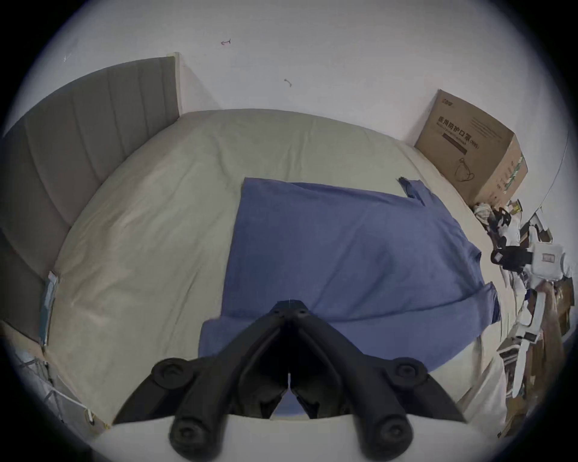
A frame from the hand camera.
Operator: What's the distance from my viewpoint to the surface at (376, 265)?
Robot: The range from the camera to the surface at (376, 265) is 24.6 cm.
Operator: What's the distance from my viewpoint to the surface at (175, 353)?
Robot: The range from the camera to the surface at (175, 353) is 13.4 cm.
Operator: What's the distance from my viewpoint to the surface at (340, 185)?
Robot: The range from the camera to the surface at (340, 185) is 36.6 cm.
